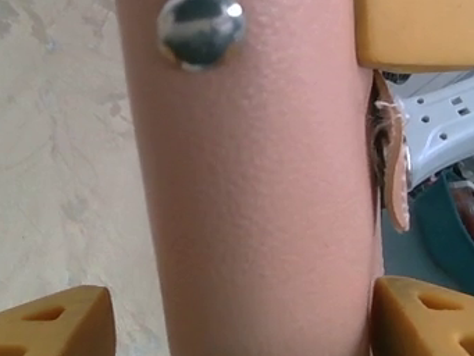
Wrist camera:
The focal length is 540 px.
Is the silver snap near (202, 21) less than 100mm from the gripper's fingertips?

yes

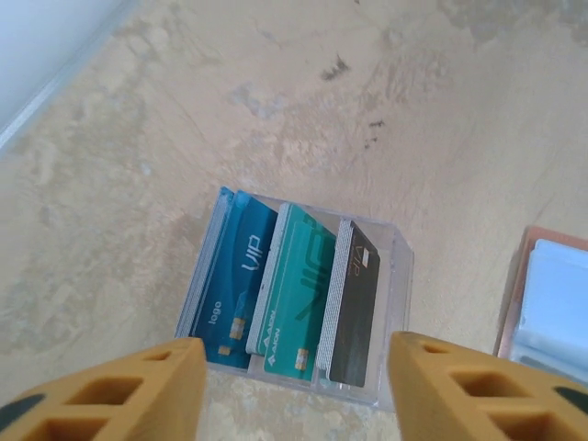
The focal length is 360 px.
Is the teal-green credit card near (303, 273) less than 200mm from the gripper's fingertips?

yes

